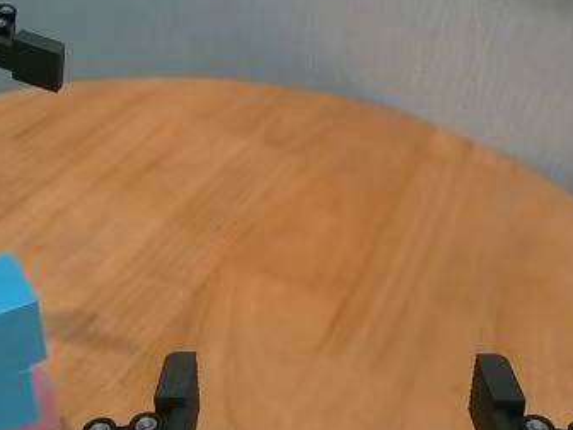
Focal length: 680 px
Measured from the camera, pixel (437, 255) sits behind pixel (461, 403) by 9 centimeters.
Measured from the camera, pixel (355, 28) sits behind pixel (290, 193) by 11 centimeters.
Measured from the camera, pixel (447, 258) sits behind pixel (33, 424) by 14 centimeters.
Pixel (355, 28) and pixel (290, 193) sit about 19 centimeters from each other.
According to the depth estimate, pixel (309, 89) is 63 centimeters from the camera.
